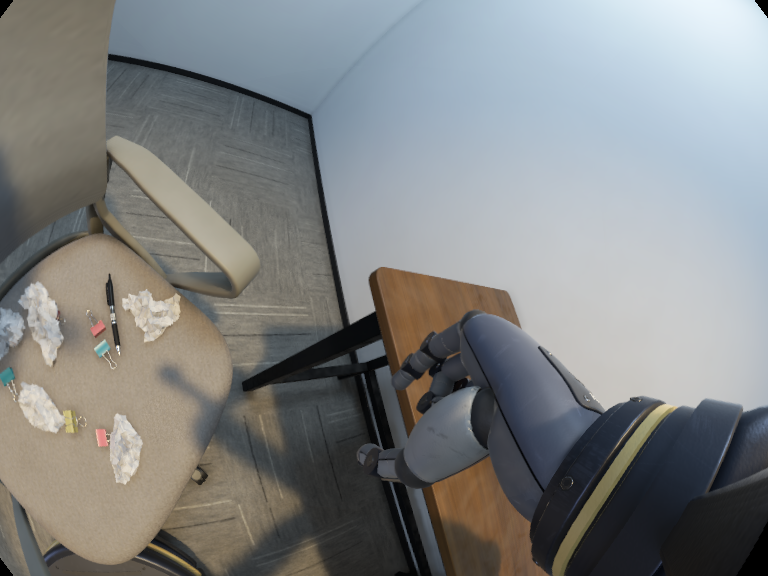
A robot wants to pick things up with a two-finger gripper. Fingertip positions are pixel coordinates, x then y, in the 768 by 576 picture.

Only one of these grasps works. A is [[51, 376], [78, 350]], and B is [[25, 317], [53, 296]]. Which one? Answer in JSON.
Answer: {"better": "B", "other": "misses"}

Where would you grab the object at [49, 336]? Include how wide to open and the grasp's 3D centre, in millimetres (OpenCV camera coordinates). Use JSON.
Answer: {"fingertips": [[27, 332], [61, 306]], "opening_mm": 80, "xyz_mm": [-516, 48, 197]}

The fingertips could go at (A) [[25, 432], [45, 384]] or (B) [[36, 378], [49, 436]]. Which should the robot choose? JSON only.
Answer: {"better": "B", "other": "slips"}

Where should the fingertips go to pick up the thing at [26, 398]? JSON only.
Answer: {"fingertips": [[47, 435], [48, 386]]}

